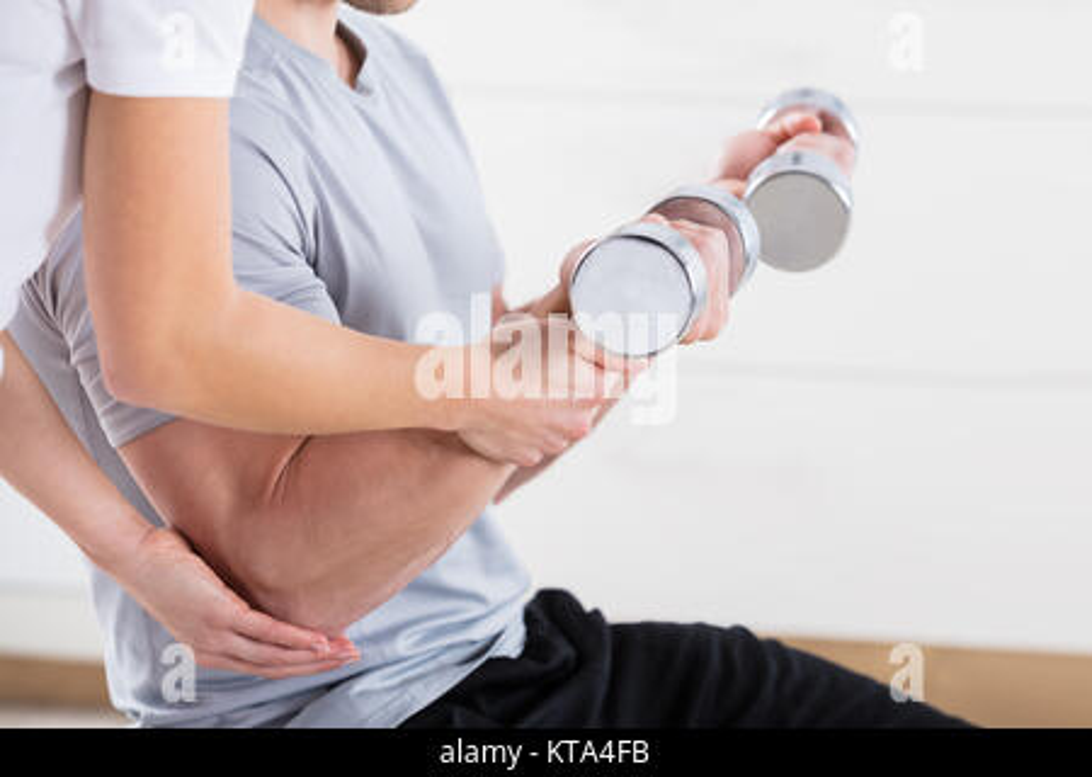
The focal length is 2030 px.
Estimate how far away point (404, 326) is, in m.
1.52
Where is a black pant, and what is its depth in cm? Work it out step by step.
Location: (656, 678)
Endpoints: (418, 712), (957, 722)
Apparent size = √((957 − 418)² + (722 − 712)²) = 539 px
Physical size ≈ 44.1 cm
Distance = focal length × physical size ÷ apparent size = 2030 × 44.1 ÷ 539 = 166.1 cm
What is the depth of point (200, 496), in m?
1.40
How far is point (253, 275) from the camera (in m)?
1.36
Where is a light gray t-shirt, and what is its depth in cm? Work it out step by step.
Location: (357, 268)
Endpoints: (294, 724), (348, 10)
Apparent size = √((348 − 294)² + (724 − 10)²) = 716 px
Physical size ≈ 53.3 cm
Distance = focal length × physical size ÷ apparent size = 2030 × 53.3 ÷ 716 = 151.1 cm
